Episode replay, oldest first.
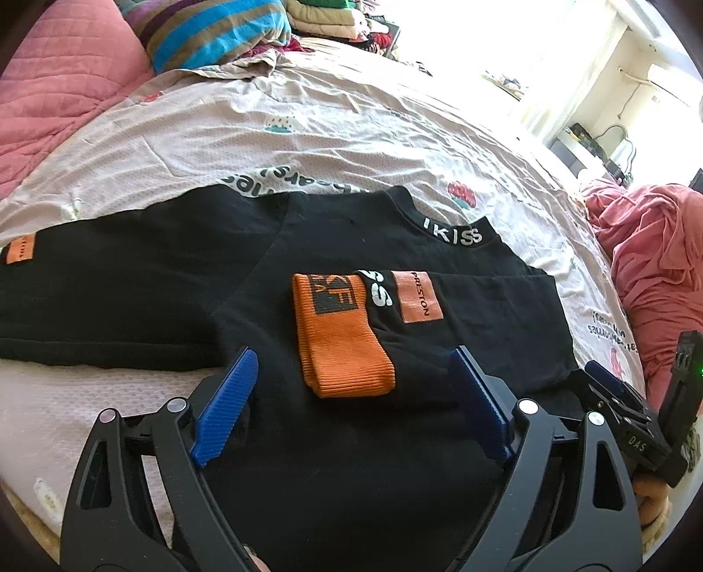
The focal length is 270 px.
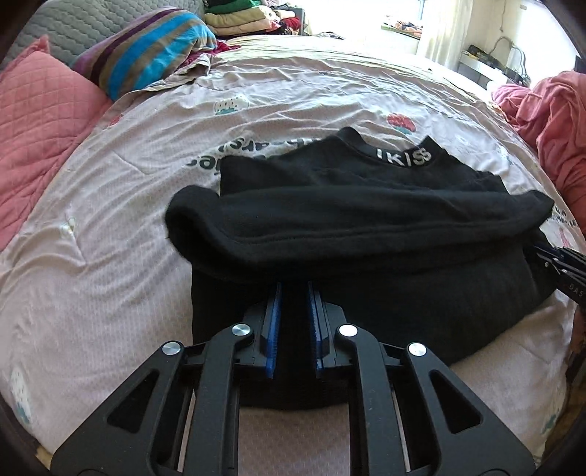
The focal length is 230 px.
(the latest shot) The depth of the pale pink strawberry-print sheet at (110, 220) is 18.0 cm.
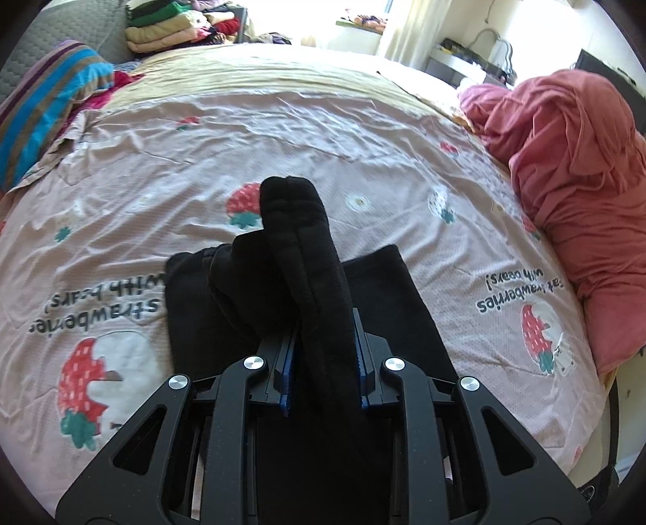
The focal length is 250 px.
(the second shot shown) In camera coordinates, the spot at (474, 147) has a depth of 31.5 cm.
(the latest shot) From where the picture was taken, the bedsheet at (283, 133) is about 38.9 cm away.
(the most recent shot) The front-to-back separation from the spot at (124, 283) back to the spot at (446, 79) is 180.8 cm.
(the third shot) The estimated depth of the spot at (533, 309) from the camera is 28.3 cm.
